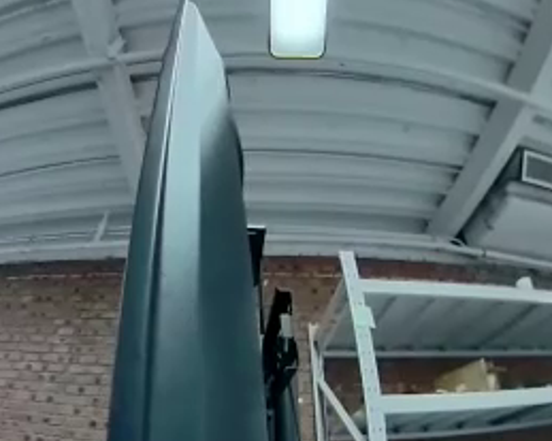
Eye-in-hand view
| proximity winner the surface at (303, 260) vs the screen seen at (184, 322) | The screen seen at (184, 322). |
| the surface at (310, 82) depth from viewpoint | 1.70 meters. |
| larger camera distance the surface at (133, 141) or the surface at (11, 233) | The surface at (11, 233). |
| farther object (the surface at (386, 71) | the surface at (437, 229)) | The surface at (437, 229). |
